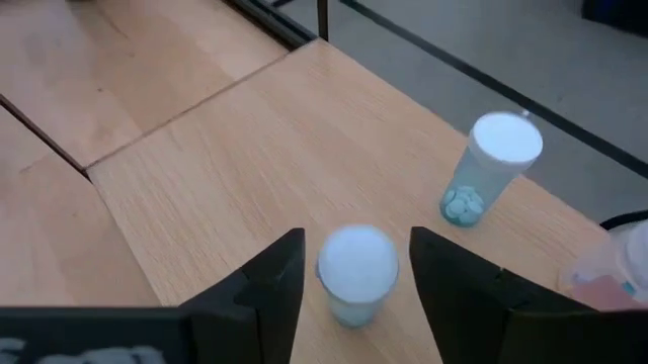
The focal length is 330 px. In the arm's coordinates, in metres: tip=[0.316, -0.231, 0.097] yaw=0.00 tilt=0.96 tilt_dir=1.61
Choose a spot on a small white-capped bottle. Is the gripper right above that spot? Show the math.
Small white-capped bottle: pixel (502, 151)
Where the gripper would land: (357, 240)
Offset right in the image ≈ 0.056 m
Offset up in the image ≈ 0.034 m
Image right, in the arm's axes = (cos(yaw), sin(yaw)) = (cos(0.00), sin(0.00)) = (1.000, 0.000)
Image up, in the arm's axes = (-sin(yaw), cos(yaw)) = (0.000, 1.000)
Move = offset right * image right + offset up * image up = 0.056 * (1.000, 0.000) + 0.034 * (0.000, 1.000) = (0.056, 0.034) m
New position = tip + move = (0.316, -0.231) + (0.056, 0.034) = (0.372, -0.197) m
Length of the move = sqrt(0.056^2 + 0.034^2) = 0.066 m
Lined up (within 0.02 m)? 0.066 >= 0.02, so no
